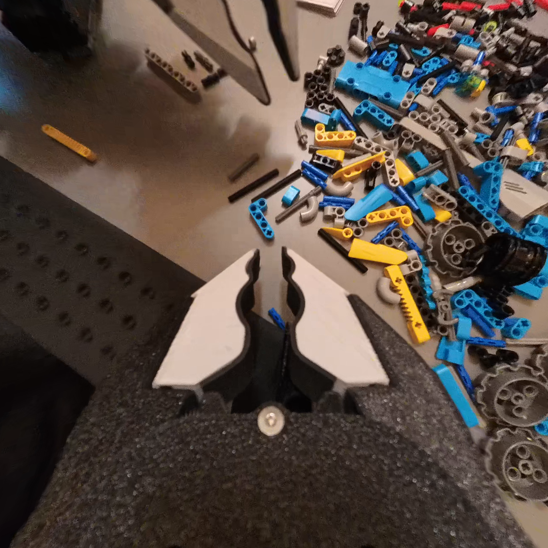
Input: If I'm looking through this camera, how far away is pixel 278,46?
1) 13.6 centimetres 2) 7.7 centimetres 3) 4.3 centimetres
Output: 1) 13.6 centimetres
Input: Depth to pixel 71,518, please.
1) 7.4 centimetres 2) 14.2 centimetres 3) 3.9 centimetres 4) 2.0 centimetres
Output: 3) 3.9 centimetres
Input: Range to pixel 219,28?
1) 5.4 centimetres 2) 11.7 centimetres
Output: 2) 11.7 centimetres
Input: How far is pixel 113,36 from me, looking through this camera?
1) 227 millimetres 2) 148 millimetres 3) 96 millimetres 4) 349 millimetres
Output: 1) 227 millimetres
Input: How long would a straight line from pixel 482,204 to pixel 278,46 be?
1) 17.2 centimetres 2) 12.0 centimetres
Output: 1) 17.2 centimetres
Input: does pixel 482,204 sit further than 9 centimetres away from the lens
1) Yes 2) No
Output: 1) Yes
